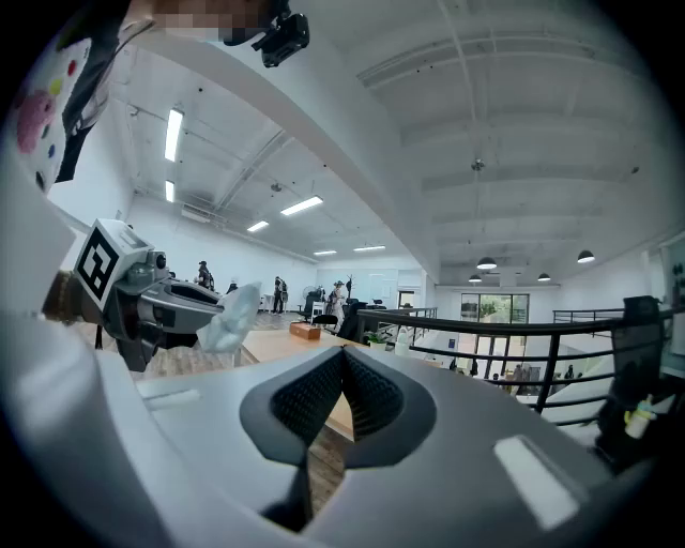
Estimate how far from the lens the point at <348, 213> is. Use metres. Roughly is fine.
5.1 metres

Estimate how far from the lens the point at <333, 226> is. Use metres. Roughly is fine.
6.1 metres

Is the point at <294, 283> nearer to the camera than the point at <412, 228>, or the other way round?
the point at <412, 228>

